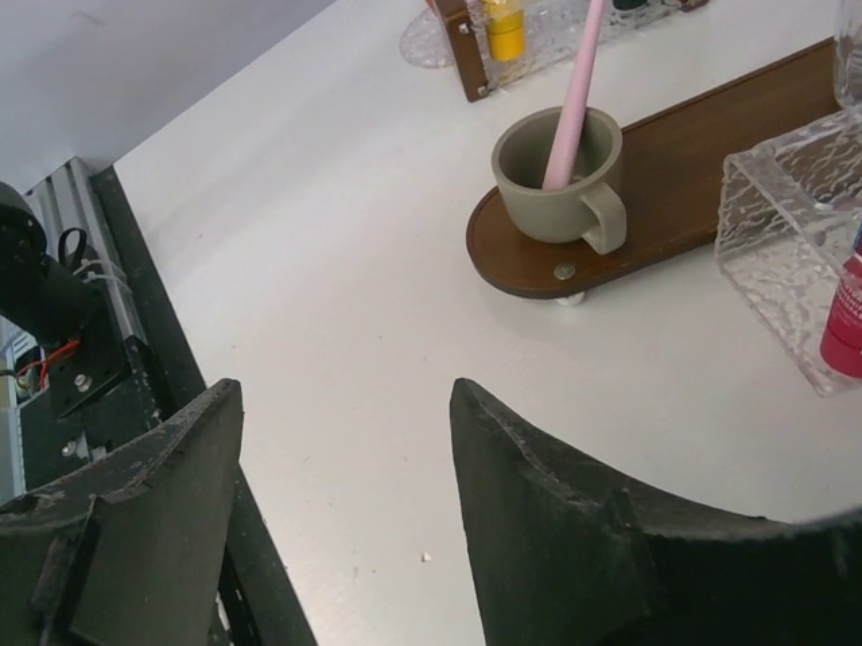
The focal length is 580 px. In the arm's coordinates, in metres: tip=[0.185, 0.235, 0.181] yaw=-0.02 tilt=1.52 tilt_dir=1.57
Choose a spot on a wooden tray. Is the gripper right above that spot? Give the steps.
Wooden tray: at (679, 144)
Going straight down, the gripper lands at: (501, 552)
Error right in the image ~ 0.143 m
Error up in the image ~ 0.210 m
Image right, in the arm's axes = (cos(yaw), sin(yaw)) = (cos(-0.02), sin(-0.02)) = (1.000, -0.020)
Image up, in the arm's axes = (-sin(yaw), cos(yaw)) = (0.020, 1.000)
Move = error right * image right + error up * image up = 0.143 * (1.000, -0.020) + 0.210 * (0.020, 1.000) = (0.147, 0.207) m
New position = tip + move = (0.185, 0.235) + (0.147, 0.207) = (0.332, 0.442) m
Length of the move = sqrt(0.147**2 + 0.207**2) = 0.254 m
Lined up (within 0.02 m)? 0.254 >= 0.02, so no
